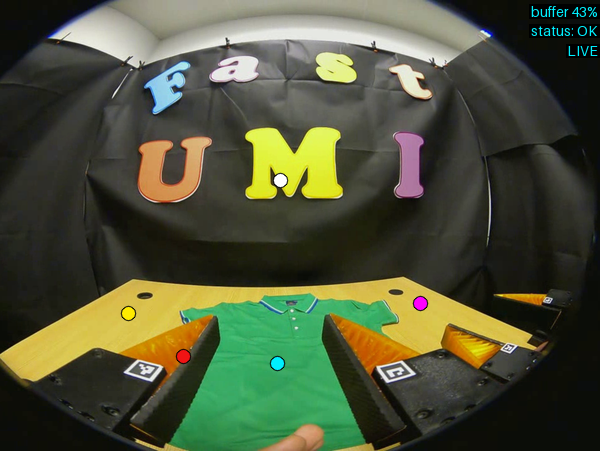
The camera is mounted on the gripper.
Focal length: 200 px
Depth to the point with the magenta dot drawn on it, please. 48.4 cm
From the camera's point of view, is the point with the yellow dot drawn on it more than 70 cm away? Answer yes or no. no
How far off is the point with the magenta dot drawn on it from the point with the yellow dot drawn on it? 83.6 cm
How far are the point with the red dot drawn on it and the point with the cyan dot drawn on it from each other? 29.8 cm
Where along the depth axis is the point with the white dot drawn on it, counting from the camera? 66.0 cm
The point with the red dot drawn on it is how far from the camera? 7.3 cm
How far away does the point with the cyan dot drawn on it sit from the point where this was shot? 28.5 cm
